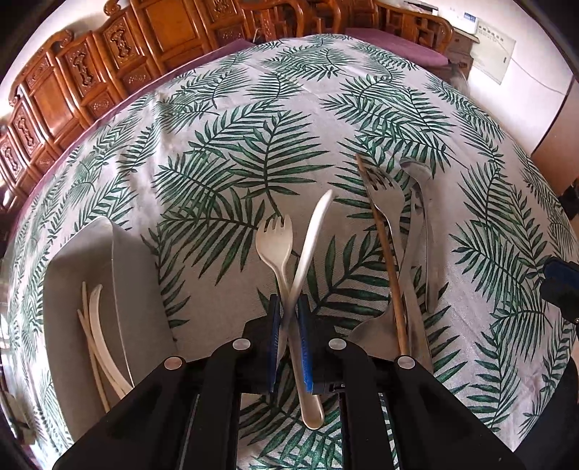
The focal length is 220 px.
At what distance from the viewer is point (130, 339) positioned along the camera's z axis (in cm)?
9.0

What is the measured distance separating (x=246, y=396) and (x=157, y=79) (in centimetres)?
111.5

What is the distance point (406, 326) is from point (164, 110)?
0.41m

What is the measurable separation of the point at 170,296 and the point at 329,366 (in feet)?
0.43

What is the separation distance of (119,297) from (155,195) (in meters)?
0.13

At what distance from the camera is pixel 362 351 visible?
0.242 ft

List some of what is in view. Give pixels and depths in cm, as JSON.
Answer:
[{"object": "steel spoon", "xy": [416, 170], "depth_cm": 17.3}, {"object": "single wooden chopstick", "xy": [387, 253], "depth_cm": 14.0}, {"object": "grey organizer tray", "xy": [141, 289], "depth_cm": 12.5}, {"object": "plastic spoon", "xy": [313, 231], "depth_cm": 14.4}, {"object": "plastic fork", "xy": [273, 239], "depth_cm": 15.5}, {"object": "steel fork", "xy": [384, 192], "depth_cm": 14.7}]

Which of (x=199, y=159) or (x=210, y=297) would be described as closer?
(x=210, y=297)

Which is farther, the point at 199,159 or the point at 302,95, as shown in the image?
the point at 302,95

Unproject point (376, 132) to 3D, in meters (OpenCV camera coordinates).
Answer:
(0.090, -0.117, 0.195)

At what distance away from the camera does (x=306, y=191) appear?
173 mm

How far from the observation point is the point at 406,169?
174mm

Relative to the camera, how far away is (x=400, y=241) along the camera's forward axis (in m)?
0.14

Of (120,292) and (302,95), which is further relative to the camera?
(302,95)

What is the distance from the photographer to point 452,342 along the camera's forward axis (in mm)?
115

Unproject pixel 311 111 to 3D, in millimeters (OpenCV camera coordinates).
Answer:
(25, -151, 216)

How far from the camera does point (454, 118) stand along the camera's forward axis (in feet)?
0.68

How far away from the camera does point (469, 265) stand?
0.439ft
